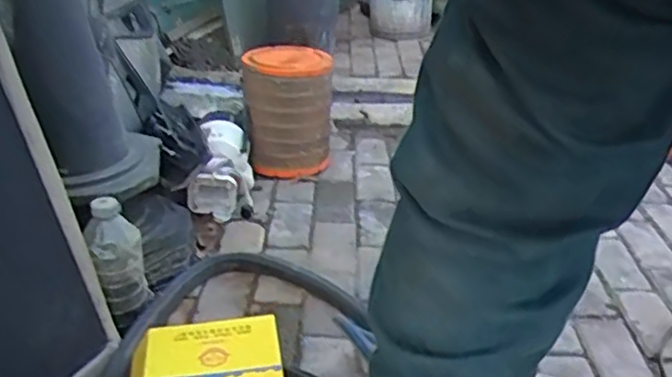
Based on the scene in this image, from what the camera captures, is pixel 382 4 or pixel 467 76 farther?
pixel 382 4

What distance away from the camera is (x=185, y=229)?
51.39 inches

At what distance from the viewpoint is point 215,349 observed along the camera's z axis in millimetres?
937

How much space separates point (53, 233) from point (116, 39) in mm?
581

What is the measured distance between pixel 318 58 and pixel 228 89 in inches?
23.98

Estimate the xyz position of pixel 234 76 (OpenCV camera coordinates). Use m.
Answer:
(-0.346, -0.380, 2.276)

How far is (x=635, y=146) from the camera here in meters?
0.32

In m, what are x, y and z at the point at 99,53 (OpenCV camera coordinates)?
(-0.474, -0.271, 1.344)

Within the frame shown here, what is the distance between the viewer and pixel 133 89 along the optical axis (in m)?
1.52

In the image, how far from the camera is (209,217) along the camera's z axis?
1462mm

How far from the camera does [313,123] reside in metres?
1.61

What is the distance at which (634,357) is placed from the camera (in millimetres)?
1135

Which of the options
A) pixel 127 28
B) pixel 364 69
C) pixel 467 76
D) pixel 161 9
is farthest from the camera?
pixel 364 69

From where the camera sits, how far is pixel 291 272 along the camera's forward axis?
52.35 inches

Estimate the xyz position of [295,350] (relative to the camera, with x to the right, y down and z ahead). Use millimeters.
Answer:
(-67, 274, 1129)

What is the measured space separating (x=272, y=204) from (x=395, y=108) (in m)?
0.63

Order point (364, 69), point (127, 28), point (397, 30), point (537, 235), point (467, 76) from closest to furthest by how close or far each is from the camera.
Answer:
point (467, 76) → point (537, 235) → point (127, 28) → point (364, 69) → point (397, 30)

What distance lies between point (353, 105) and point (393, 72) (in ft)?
1.46

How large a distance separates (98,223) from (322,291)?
44.6 centimetres

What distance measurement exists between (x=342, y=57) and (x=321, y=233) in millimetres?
1271

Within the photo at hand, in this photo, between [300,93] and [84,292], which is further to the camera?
[300,93]

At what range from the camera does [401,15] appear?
2744 millimetres

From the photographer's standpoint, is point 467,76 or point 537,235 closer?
point 467,76
